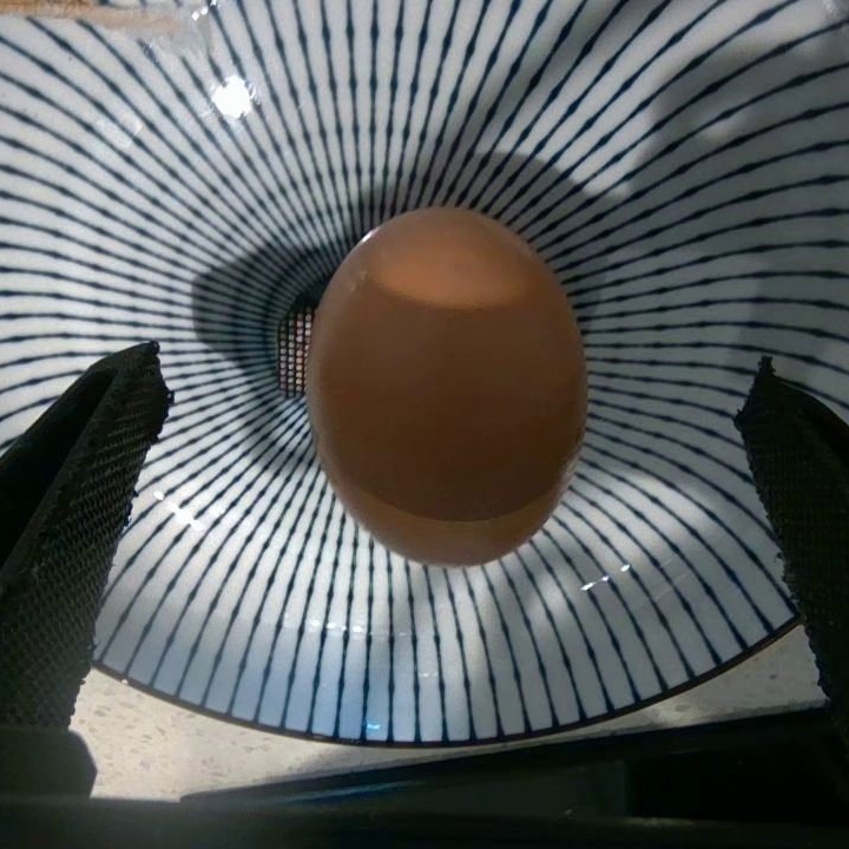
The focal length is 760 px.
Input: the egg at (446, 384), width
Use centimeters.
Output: Approx. 4.1 cm
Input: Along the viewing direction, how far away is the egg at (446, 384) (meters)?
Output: Approx. 0.103 m
